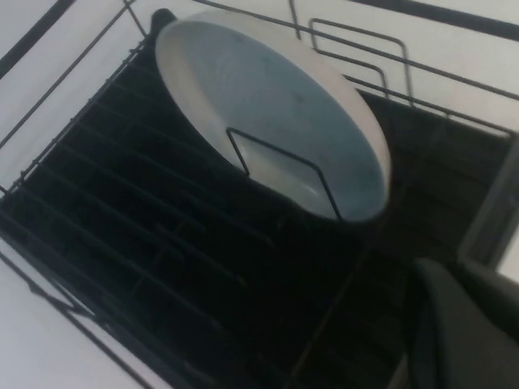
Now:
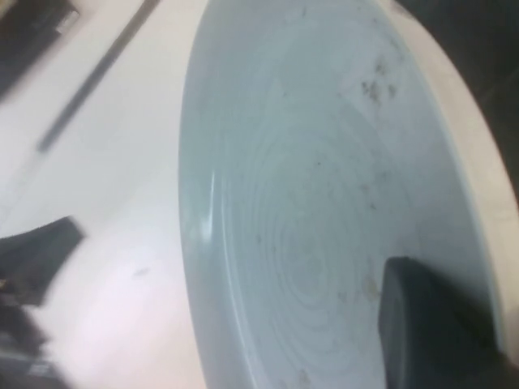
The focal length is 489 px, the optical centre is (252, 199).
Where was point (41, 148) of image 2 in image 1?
out of view
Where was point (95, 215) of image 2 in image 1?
out of view
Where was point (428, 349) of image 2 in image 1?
on the gripper
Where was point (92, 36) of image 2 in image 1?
out of view
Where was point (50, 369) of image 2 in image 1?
out of view
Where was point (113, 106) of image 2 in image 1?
out of view
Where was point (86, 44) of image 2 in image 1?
out of view
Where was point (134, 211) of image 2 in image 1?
out of view
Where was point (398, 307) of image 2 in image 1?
on the gripper
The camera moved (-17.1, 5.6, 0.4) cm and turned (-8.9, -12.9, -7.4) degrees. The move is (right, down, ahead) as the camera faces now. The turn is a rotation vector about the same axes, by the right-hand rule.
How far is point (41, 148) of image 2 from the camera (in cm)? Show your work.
Match in image 1: out of view, so can't triangulate
Estimated depth ≈ 58.7 cm
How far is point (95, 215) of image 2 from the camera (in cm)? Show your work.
Match in image 1: out of view, so can't triangulate
Estimated depth ≈ 58.0 cm
